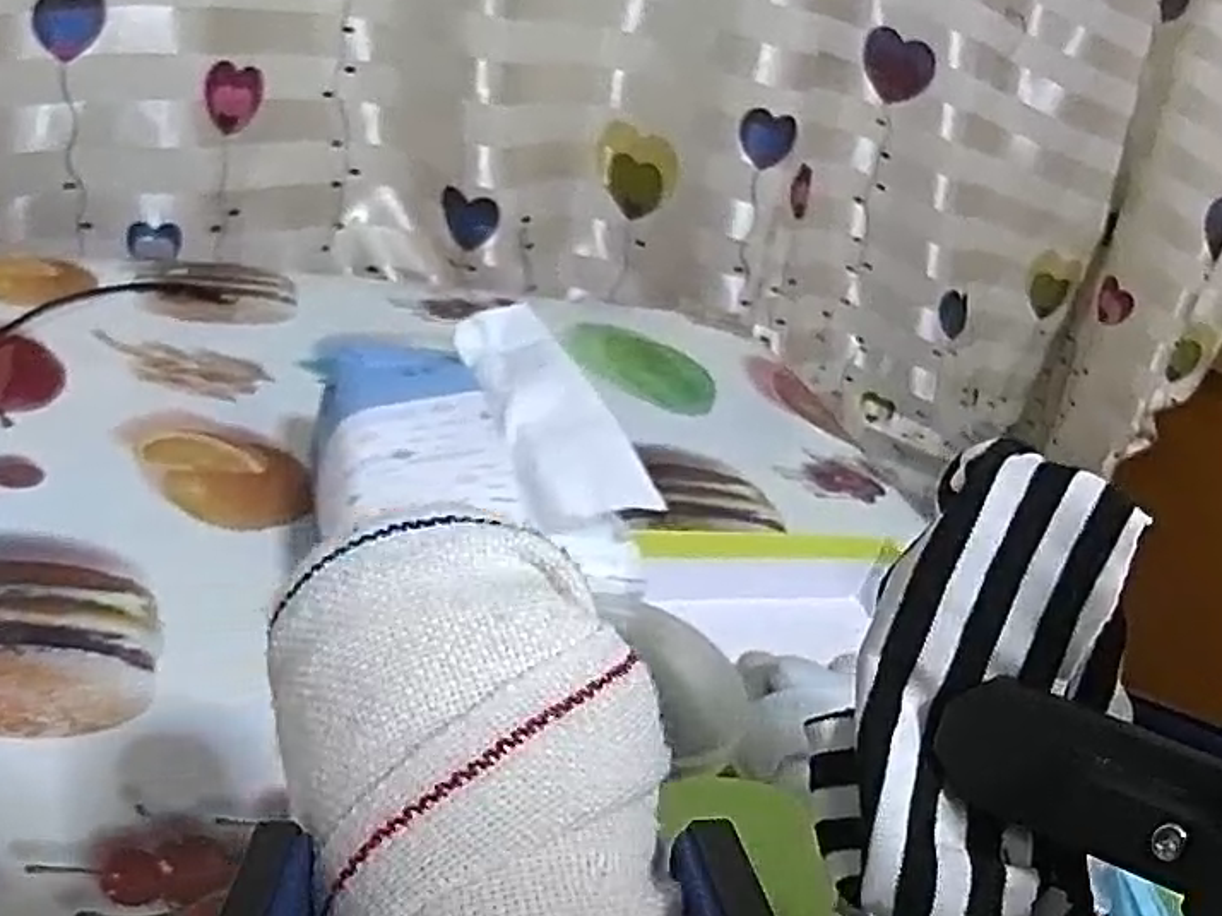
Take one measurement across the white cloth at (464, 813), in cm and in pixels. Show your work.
True span ≈ 4.0 cm
Opposite edges: (312, 837), (661, 784)
Span in the image = sqrt((661 - 312)^2 + (837 - 784)^2) = 353 px
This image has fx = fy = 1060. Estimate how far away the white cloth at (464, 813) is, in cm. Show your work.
Depth = focal length * true span / span in the image = 1060 * 4.0 / 353 = 12.0 cm
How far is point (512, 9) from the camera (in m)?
0.636
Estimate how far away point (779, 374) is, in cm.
64.1
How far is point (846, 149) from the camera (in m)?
0.793
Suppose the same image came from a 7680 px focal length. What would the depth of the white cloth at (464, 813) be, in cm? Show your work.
Depth = focal length * true span / span in the image = 7680 * 4.0 / 353 = 87.0 cm
